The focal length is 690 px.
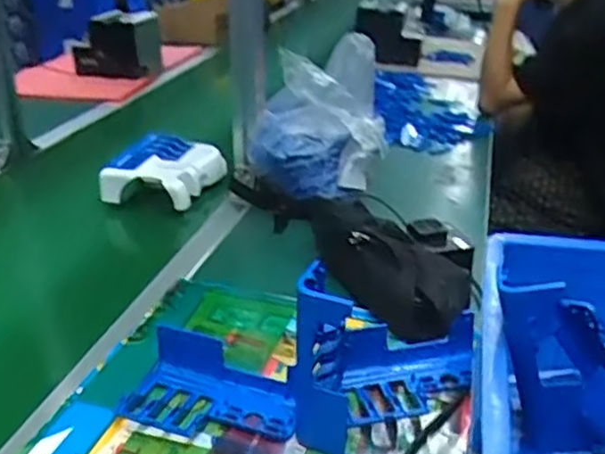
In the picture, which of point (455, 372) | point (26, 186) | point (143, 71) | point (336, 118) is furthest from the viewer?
point (143, 71)

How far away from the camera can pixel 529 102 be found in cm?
158.0

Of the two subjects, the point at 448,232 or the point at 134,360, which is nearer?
the point at 134,360

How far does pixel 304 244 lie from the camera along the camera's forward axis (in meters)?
0.940

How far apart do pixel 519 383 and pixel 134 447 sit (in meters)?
0.344

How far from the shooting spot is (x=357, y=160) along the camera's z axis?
0.993m

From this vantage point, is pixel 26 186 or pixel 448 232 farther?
pixel 26 186

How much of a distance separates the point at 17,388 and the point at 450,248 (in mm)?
961

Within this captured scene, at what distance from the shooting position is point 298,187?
99.6 centimetres

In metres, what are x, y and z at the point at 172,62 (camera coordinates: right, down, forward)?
(-0.392, -0.494, 2.067)

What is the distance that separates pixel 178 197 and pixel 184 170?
47 mm

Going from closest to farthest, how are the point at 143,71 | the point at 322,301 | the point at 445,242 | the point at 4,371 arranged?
the point at 322,301
the point at 445,242
the point at 4,371
the point at 143,71

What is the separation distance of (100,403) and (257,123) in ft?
1.819

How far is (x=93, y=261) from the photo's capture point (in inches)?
50.56

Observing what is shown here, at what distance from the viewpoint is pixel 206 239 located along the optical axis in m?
1.041

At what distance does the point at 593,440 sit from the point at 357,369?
213mm

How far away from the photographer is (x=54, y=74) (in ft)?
5.725

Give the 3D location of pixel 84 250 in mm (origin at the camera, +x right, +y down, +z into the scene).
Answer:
(-405, 43, 1273)

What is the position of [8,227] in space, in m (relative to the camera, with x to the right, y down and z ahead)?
(-0.530, 0.000, 1.237)

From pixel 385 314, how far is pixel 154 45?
1.169m

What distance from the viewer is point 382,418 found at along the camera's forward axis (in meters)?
0.595

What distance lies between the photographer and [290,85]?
100.2 cm

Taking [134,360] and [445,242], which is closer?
[134,360]
